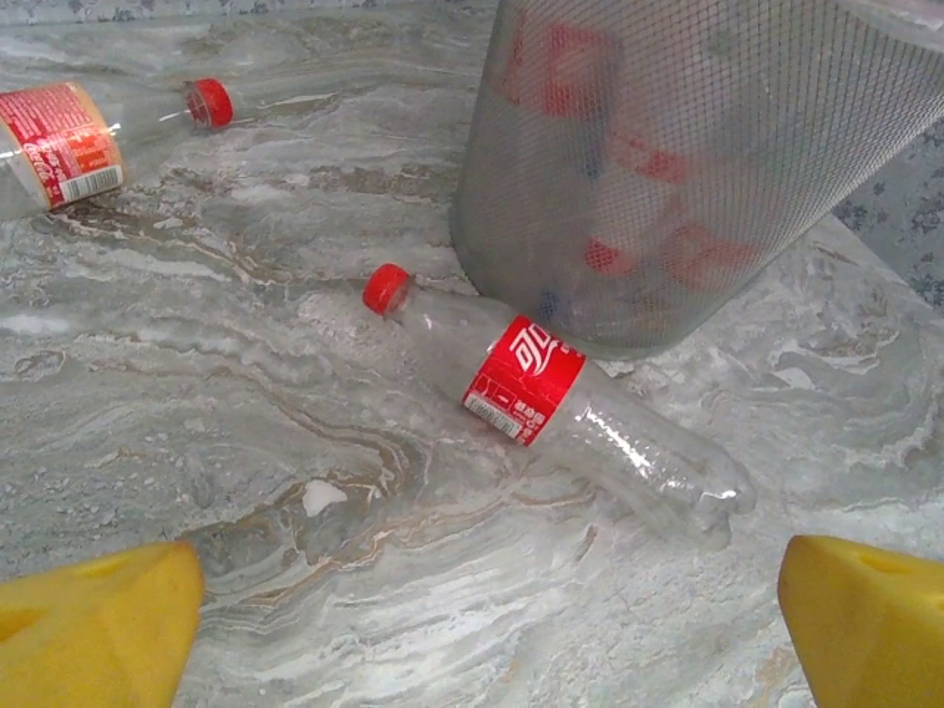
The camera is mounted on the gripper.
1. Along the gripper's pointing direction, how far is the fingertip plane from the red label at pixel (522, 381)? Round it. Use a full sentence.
The along-axis distance from the fingertips to the red label at pixel (522, 381) works out to 0.20 meters.
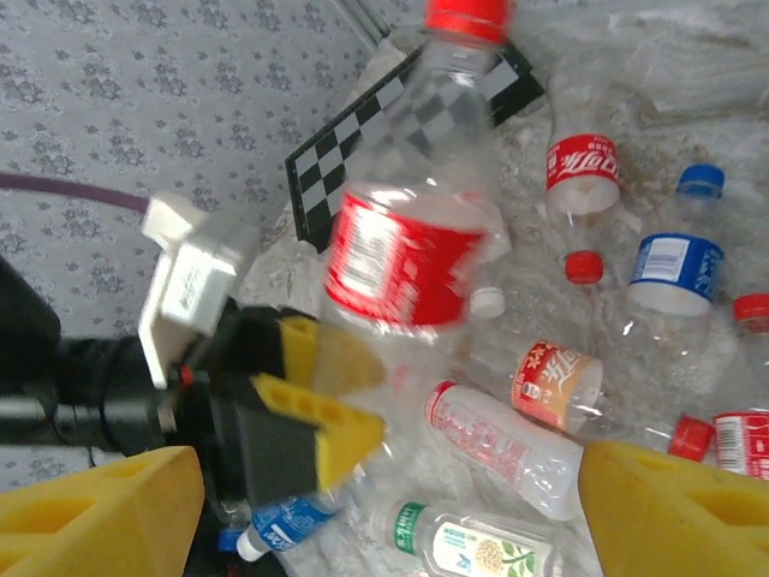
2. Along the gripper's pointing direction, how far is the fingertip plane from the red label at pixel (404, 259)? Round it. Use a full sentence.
The along-axis distance from the fingertips to the red label at pixel (404, 259) works out to 0.10 meters.
